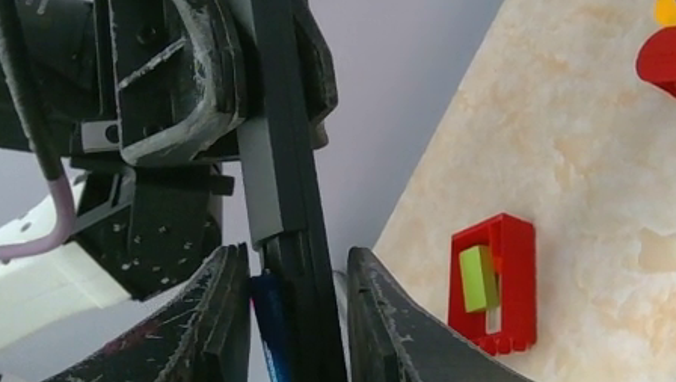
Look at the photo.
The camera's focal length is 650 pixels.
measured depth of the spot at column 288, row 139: 5.2 in
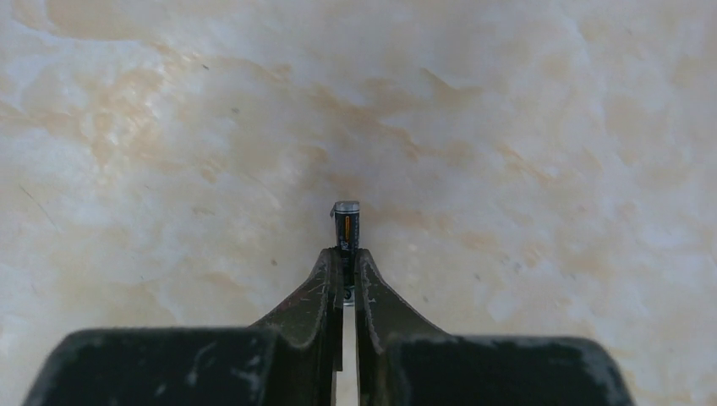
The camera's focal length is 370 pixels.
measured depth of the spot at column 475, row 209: 6.4 in
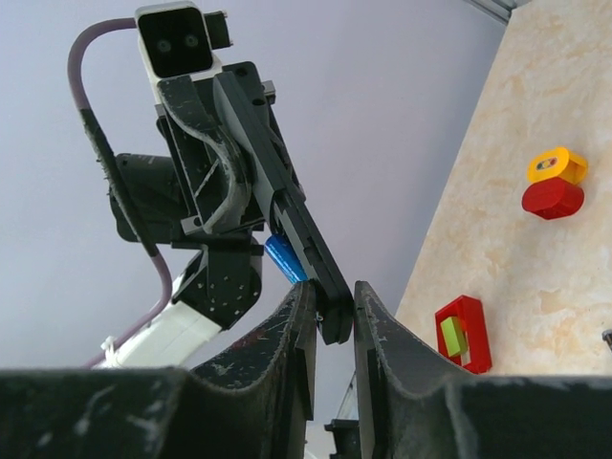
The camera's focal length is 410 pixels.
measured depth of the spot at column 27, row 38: 25.7 in
